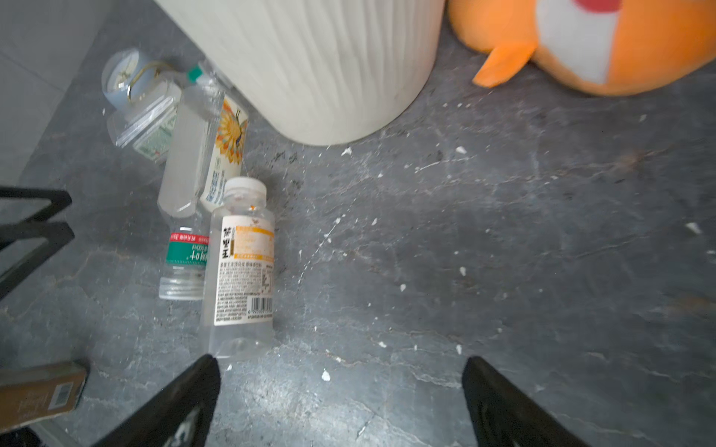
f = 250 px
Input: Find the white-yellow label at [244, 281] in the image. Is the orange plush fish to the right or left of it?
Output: right
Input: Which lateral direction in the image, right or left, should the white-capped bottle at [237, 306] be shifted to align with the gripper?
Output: right
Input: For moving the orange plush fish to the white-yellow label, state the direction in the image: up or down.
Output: down
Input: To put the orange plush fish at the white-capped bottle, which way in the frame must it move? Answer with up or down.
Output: down
